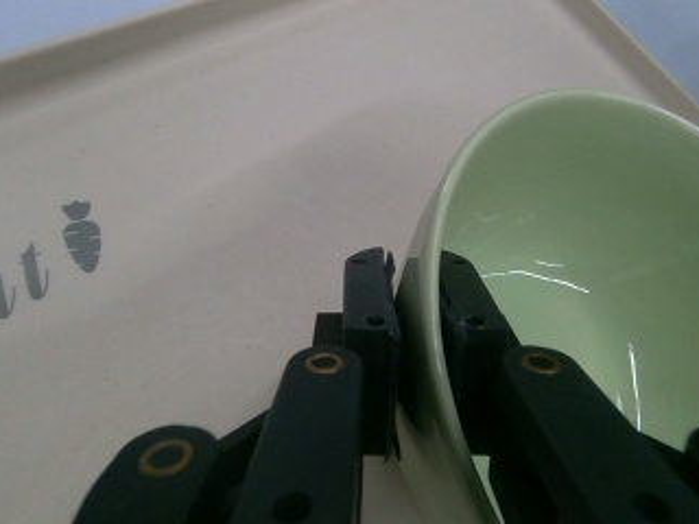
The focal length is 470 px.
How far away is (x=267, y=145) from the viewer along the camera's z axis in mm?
149

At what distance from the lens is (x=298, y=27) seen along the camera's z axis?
0.173 metres

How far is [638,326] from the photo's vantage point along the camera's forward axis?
13.8cm

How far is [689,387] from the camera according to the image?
124 millimetres

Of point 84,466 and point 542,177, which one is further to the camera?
point 542,177

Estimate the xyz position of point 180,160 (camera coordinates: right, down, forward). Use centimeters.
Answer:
(-4.9, -2.9, 13.6)

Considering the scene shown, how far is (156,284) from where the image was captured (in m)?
0.120

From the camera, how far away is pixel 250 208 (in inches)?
5.42

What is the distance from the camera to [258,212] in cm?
13.8

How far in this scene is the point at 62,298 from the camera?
0.112 m

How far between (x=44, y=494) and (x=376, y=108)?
0.146 m

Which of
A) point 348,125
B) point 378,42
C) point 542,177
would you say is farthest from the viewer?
point 378,42

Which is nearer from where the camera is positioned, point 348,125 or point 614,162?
point 614,162

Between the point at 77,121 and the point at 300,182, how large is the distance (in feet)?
0.210

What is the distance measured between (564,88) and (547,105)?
0.137 meters

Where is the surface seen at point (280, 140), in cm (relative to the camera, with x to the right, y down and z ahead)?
(-2.2, -3.9, 15.1)

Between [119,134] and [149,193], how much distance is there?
0.067 feet
